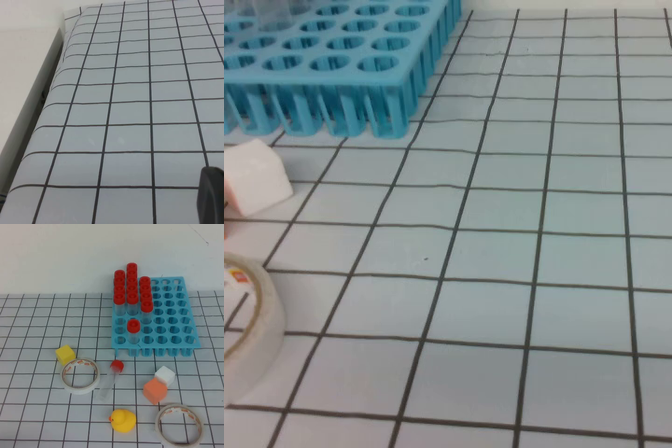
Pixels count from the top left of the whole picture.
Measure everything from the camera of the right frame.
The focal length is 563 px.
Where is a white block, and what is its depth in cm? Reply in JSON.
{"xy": [252, 172], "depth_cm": 33.6}
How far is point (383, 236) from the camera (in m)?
0.329
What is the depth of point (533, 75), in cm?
47.8
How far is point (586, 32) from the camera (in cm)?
54.2
